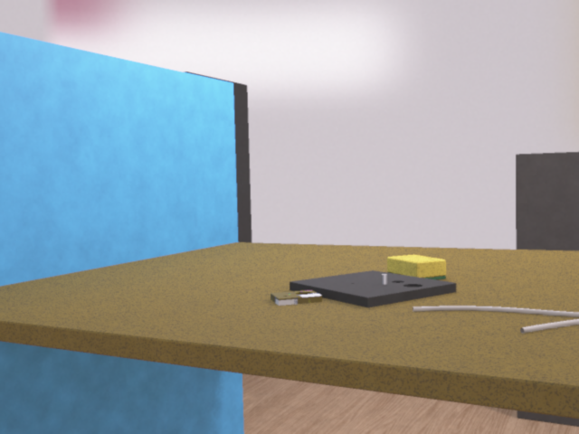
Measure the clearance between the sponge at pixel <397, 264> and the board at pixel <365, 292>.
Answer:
2.9 cm
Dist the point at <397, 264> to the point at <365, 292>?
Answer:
24.8 cm
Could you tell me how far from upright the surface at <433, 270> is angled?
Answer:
1°
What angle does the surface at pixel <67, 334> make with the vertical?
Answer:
1°
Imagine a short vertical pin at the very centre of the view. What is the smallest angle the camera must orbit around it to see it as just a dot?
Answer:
87°
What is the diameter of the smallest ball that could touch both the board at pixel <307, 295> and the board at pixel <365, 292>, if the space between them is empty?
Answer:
0.4 cm
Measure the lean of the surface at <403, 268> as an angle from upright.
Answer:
0°
